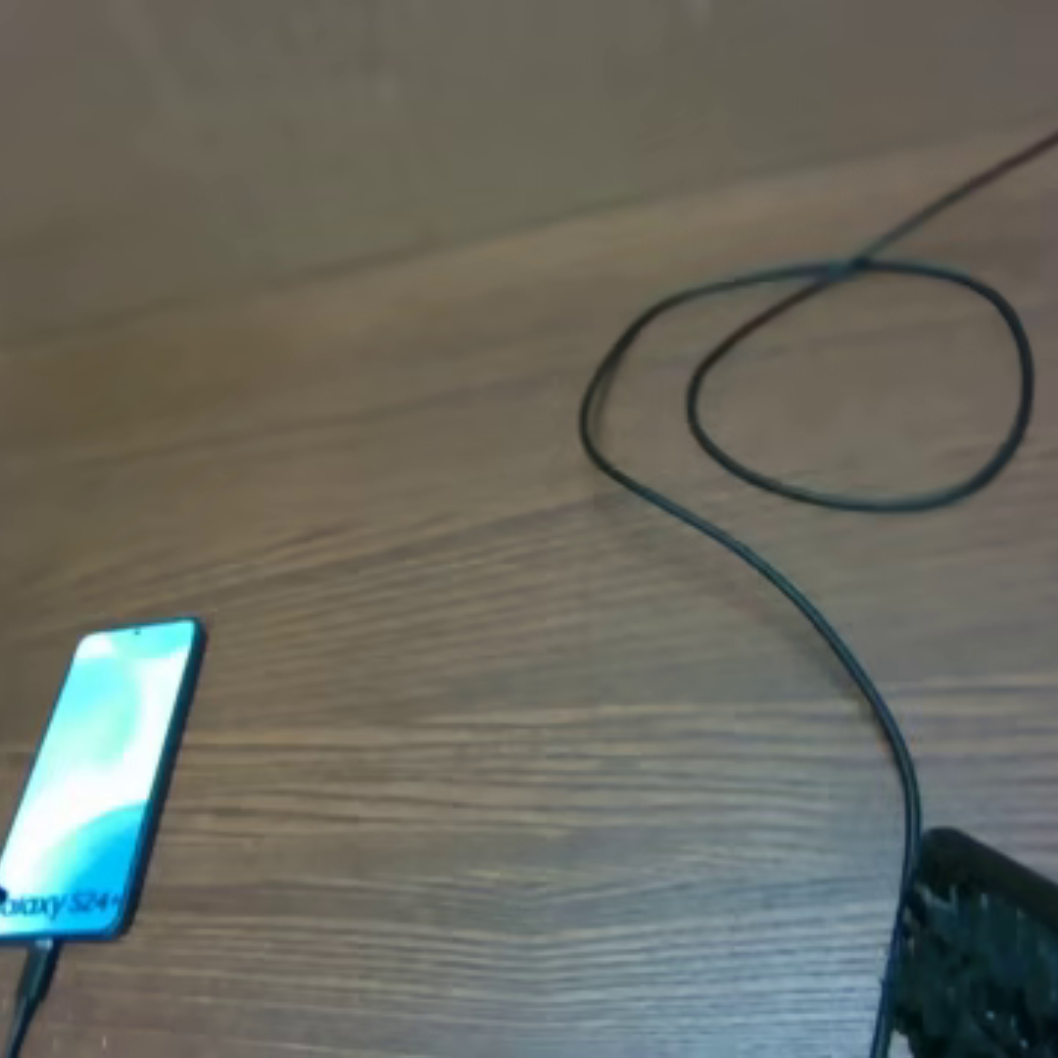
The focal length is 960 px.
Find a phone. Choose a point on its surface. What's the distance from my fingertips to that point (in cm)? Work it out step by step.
Where the fingertips would meet: pixel (441, 875), depth ≈ 9.5 cm
Phone: pixel (77, 847), depth ≈ 41.8 cm
Forward = object depth − fingertip depth = 41.8 − 9.5 = 32.3 cm
Right of the fingertips ≈ -16.1 cm
Down from the fingertips ≈ 10.7 cm
Distance = √(forward² + right² + down²) = √(32.3² + (-16.1)² + 10.7²) = 37.6 cm
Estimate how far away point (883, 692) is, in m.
0.361
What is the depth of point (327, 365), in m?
0.614
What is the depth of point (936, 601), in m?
0.379
